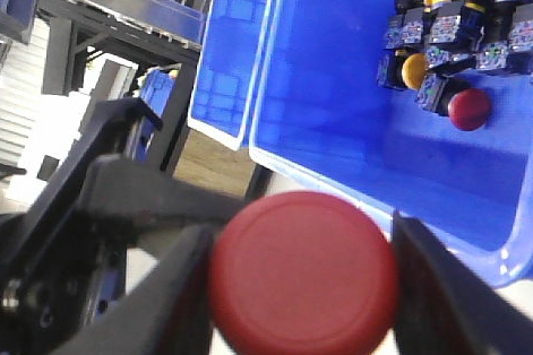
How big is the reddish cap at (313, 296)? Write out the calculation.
True size ≈ 3.3 cm
Opposite edges: (235, 218), (370, 353)
Size in the image = √((370 - 235)² + (353 - 218)²) = 191 px
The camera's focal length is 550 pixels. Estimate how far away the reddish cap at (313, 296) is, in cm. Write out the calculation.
Depth = focal length · true size / size in the image = 550 · 3.3 / 191 = 9.5 cm
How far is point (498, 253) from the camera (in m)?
0.228
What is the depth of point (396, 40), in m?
0.620
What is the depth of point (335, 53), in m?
0.640
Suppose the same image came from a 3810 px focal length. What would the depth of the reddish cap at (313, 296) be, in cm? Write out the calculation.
Depth = focal length · true size / size in the image = 3810 · 3.3 / 191 = 65.8 cm
